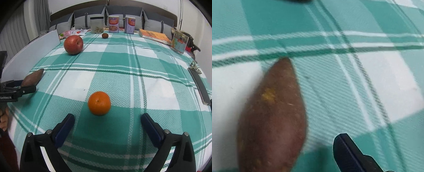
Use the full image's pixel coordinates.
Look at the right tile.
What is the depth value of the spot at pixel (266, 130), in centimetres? about 8.8 cm
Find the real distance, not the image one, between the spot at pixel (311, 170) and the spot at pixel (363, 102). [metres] about 0.073 m
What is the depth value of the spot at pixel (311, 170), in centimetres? about 11.9 cm
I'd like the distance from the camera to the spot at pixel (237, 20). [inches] about 6.4 in
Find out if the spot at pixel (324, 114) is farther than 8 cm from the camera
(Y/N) Y
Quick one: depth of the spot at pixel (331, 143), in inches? about 5.3 in
